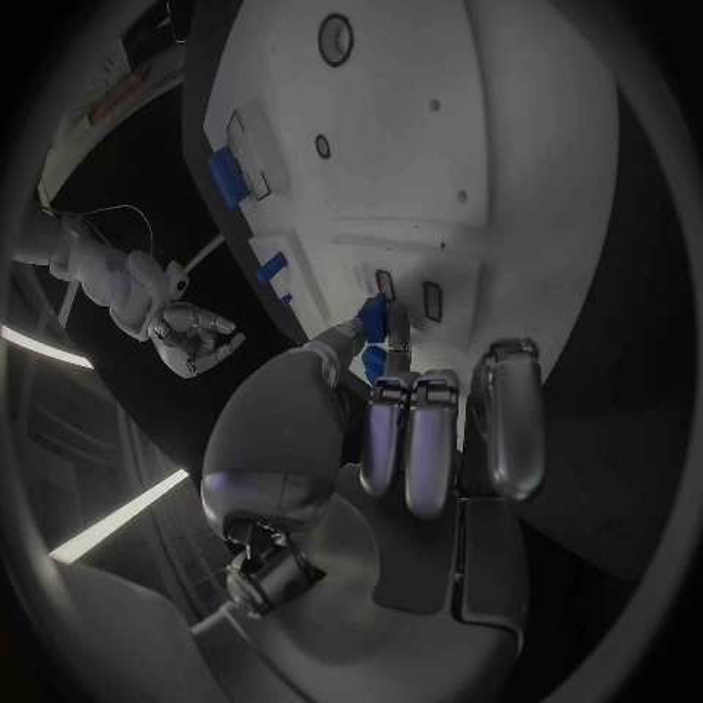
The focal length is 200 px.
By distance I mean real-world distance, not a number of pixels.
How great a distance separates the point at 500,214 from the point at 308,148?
11.3 cm

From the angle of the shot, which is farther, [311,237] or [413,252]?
[311,237]

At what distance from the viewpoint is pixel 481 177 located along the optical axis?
5.4 cm

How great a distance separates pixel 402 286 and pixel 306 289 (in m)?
0.137

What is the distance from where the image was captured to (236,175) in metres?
0.169

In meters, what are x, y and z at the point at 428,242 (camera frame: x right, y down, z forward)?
(0.040, -0.048, 0.098)

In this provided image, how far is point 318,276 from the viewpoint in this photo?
21.4cm

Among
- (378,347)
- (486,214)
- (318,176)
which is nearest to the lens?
(486,214)

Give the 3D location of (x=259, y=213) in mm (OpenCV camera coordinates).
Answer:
(-123, -144, 217)

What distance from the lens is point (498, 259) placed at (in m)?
0.075

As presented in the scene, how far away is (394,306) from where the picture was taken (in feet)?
0.411

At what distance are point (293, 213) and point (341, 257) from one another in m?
0.073

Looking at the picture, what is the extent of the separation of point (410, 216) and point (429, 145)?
3.0 centimetres

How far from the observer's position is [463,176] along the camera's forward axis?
0.191 ft

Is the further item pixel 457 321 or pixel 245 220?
pixel 245 220

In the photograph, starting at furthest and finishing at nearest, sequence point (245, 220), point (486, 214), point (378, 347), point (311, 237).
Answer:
point (245, 220) → point (378, 347) → point (311, 237) → point (486, 214)

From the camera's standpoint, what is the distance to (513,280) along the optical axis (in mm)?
74

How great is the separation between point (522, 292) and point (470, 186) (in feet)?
0.156

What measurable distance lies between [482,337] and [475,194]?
71 millimetres

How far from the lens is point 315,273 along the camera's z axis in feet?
0.702

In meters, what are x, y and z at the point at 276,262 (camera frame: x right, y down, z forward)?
(-0.090, -0.082, 0.209)

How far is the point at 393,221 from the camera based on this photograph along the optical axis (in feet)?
0.349

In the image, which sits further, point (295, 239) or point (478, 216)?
point (295, 239)
